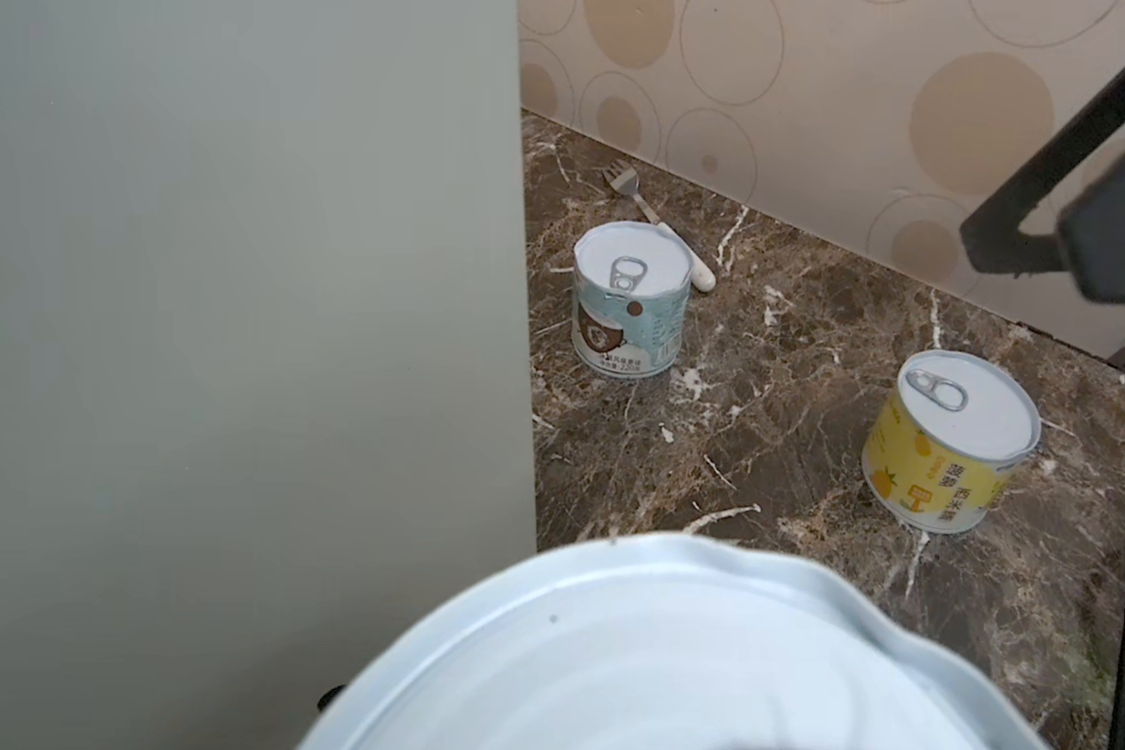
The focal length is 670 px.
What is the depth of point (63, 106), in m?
0.09
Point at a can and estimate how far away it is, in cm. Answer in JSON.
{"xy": [958, 426], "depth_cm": 34.4}
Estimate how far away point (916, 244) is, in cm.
60.5
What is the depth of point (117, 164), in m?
0.10
